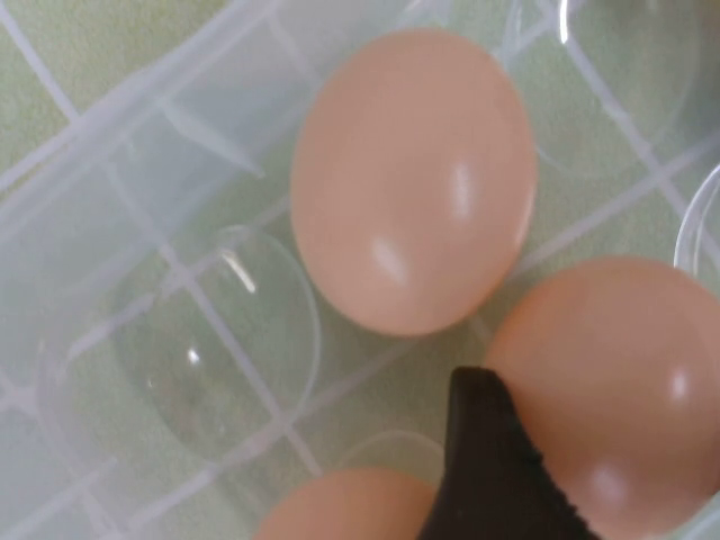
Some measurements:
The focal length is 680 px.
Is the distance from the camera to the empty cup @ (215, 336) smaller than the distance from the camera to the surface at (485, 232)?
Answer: No.
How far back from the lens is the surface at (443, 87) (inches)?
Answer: Around 4 in.
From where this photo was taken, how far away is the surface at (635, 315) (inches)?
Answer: Around 4 in.
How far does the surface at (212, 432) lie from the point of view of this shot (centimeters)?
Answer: Around 15 cm.
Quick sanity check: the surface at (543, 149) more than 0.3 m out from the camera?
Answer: No.
